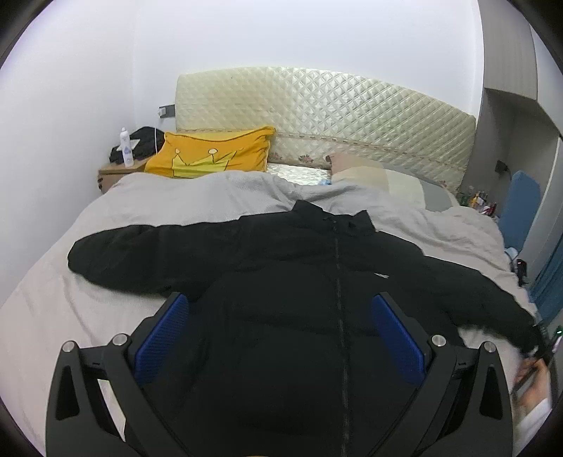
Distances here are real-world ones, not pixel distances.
As the crow flies, the point at [193, 140] to the point at [425, 176] is 118cm.
The point at [133, 289] has a depth from the camera of 34cm.
The camera is separated from the point at [193, 140] by 91cm.
The real-world distance between the point at [245, 348] and the point at [388, 275] is approximately 32cm.
Of the point at [235, 402] and the point at [388, 275], the one sitting further away is the point at [388, 275].
The estimated depth of the point at [425, 176] from the camera is 91cm.
In this image, the point at [245, 348] is behind the point at [155, 349] by roughly 20cm.
From the point at [155, 349] to the point at [133, 289] it is 36cm.
